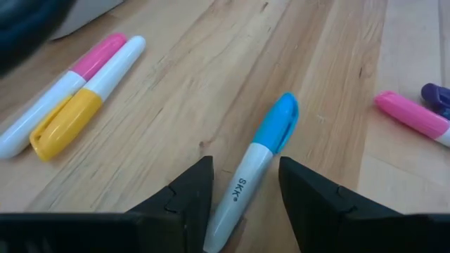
left or right of the jaws: the blue cap at x=275, y=126
1. right
2. left

1.

